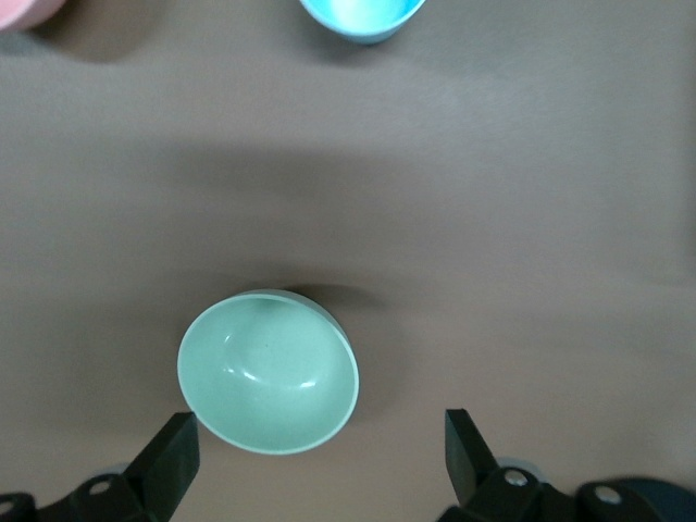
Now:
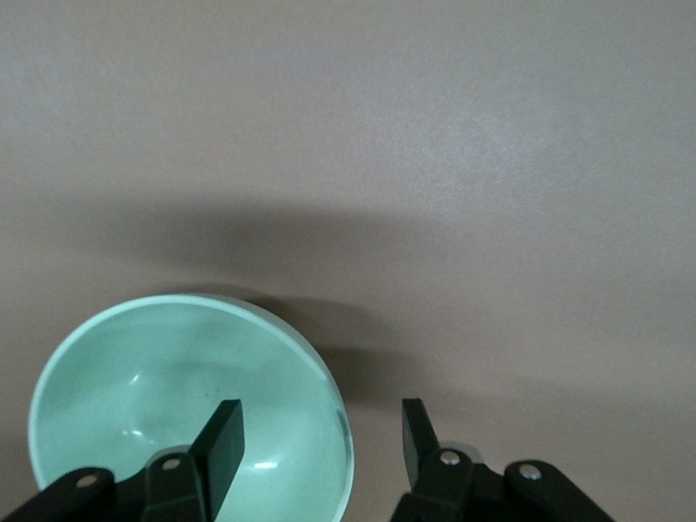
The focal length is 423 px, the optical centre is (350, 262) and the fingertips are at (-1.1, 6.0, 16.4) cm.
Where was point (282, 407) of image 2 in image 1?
[314, 351]
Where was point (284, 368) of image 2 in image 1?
[313, 327]
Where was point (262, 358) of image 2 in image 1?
[299, 322]
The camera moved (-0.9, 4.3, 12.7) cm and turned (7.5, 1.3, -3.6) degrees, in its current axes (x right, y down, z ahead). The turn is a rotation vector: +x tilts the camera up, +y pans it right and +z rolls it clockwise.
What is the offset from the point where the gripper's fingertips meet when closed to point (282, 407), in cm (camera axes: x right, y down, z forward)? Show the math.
In image 1: (314, 351)
Lens distortion: small, but the point shifts too little to triangulate reliably
Estimated depth ≈ 21.2 cm
Right of the camera = (x - centre x) * depth / focal length = (282 - 350) * 21.2 / 423 = -3.4 cm
Down from the camera = (y - centre y) * depth / focal length = (407 - 262) * 21.2 / 423 = 7.3 cm
From the fingertips = (right, down, depth) - fingertips = (-3.4, 7.3, 21.2) - (-1.1, 6.0, 16.4) = (-2.3, 1.3, 4.8) cm
Is that point where the fingertips would close? no
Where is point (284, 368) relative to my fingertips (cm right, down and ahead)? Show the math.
In image 1: (313, 327)
Lens distortion: small, but the point shifts too little to triangulate reliably
Estimated depth ≈ 20.7 cm
Right of the camera = (x - centre x) * depth / focal length = (284 - 350) * 20.7 / 423 = -3.2 cm
Down from the camera = (y - centre y) * depth / focal length = (368 - 262) * 20.7 / 423 = 5.2 cm
From the fingertips = (right, down, depth) - fingertips = (-3.2, 5.2, 20.7) - (-1.1, 6.0, 16.4) = (-2.1, -0.8, 4.3) cm
Is that point where the fingertips would close? no
